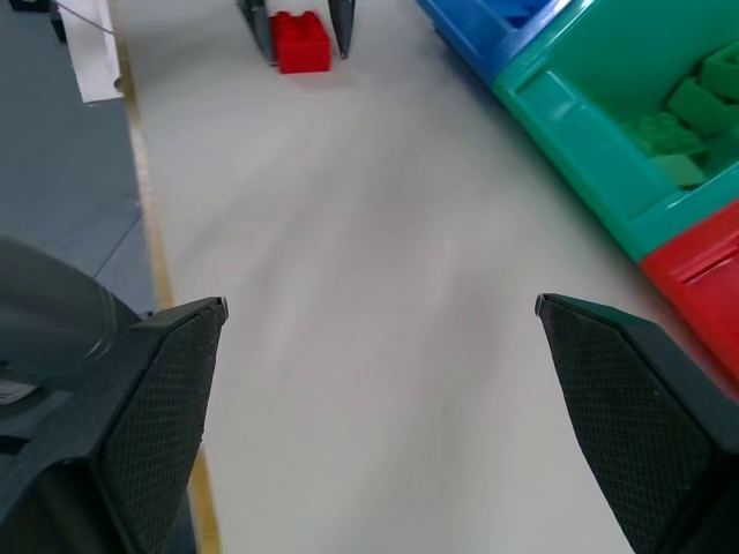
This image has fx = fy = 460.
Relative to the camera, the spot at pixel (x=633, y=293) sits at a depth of 199 mm.
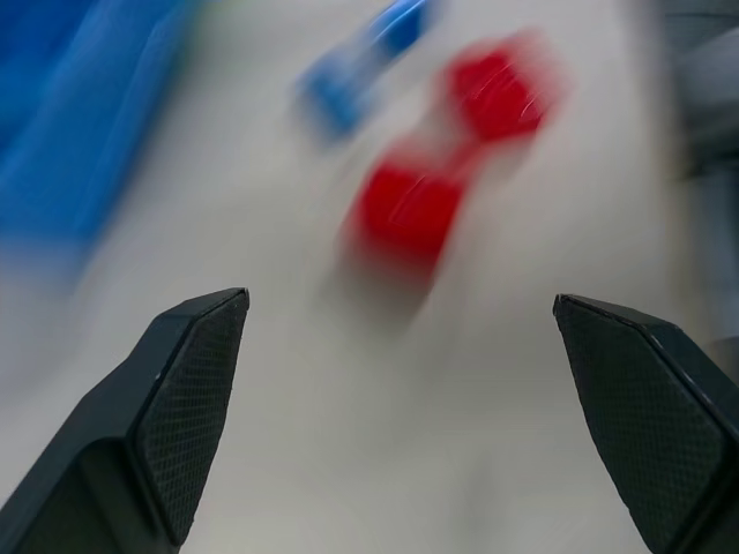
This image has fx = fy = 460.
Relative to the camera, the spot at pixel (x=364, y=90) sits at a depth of 191 mm.
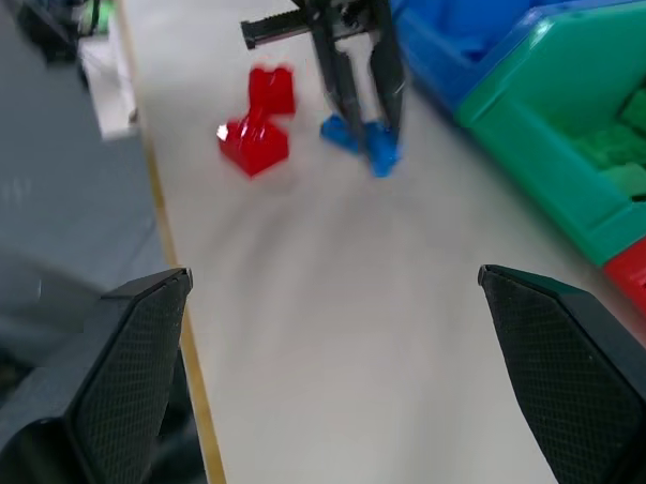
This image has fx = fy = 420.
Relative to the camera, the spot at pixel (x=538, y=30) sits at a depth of 225 mm.
